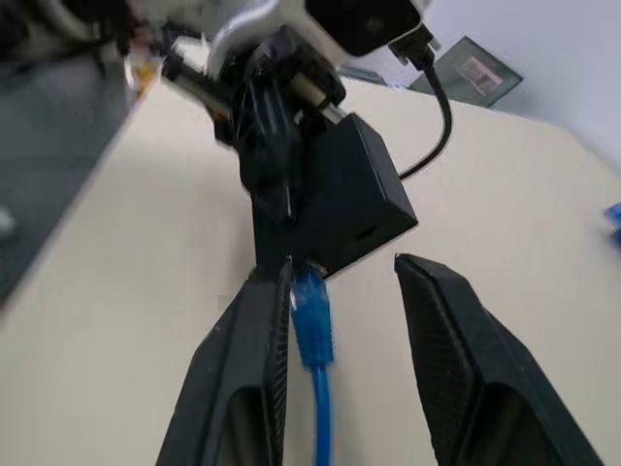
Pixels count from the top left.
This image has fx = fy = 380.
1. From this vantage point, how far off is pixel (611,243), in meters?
0.471 m
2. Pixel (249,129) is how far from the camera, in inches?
6.0 in
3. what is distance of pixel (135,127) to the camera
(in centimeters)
37.6 cm
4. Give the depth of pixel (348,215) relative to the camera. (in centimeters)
12.9 cm
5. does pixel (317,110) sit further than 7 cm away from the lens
Yes
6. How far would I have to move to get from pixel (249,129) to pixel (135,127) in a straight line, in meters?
0.275 m
